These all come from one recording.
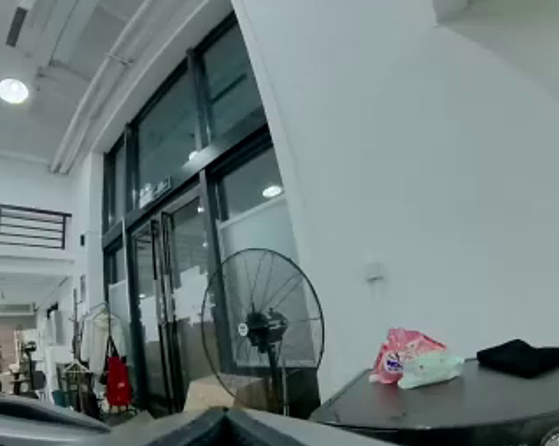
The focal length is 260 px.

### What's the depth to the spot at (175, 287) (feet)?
Approximately 8.6 ft.

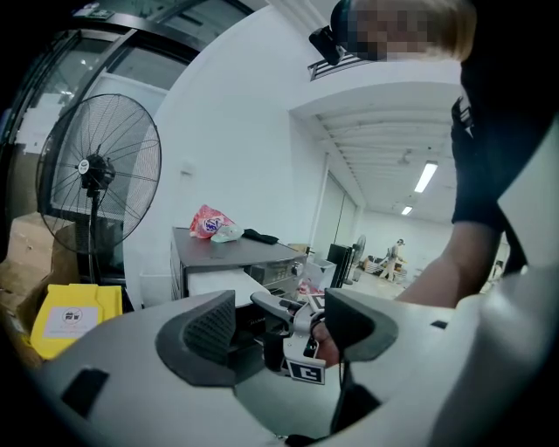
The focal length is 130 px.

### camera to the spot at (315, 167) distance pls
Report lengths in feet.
Approximately 7.0 ft.

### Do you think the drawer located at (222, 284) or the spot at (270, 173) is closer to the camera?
The drawer located at (222, 284).

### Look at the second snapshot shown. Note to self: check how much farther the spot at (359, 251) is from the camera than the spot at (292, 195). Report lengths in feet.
Approximately 5.4 ft.

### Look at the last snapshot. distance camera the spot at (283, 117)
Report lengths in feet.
Approximately 4.6 ft.

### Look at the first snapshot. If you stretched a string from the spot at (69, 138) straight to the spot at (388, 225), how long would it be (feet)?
Approximately 16.9 ft.

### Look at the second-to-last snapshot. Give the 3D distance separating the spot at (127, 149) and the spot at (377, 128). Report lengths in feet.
Approximately 12.1 ft.

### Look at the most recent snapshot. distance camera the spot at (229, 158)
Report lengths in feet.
Approximately 3.5 ft.

